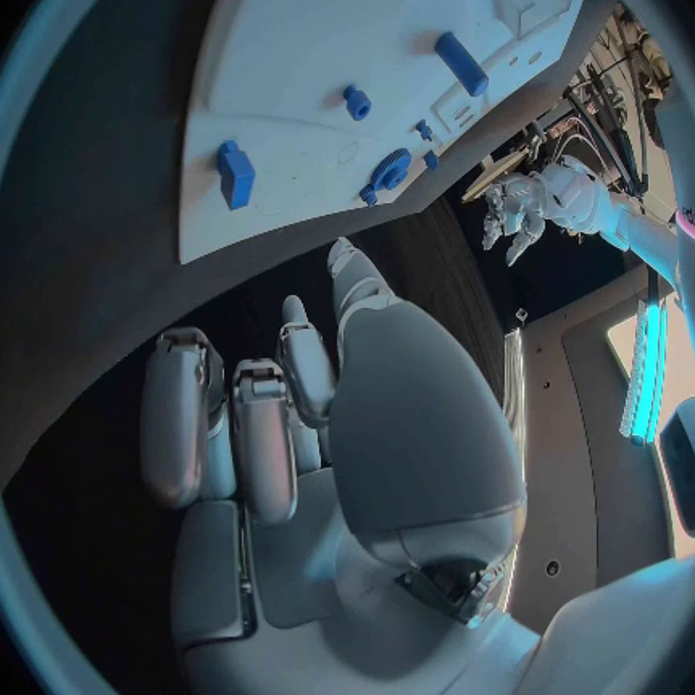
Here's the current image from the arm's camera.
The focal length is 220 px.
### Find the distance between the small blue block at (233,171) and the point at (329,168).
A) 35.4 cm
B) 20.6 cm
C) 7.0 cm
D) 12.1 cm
D

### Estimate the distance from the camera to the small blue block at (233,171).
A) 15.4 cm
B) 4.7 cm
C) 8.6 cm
C

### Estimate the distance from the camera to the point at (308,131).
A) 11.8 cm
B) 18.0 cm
A

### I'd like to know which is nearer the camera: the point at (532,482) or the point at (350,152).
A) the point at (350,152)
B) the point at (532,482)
A

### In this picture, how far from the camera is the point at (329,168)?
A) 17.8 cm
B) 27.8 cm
A

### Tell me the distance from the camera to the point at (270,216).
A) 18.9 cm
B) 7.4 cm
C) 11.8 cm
A

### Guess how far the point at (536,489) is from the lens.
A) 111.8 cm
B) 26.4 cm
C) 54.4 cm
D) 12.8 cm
A

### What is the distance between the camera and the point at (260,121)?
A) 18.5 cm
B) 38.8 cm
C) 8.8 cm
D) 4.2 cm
C

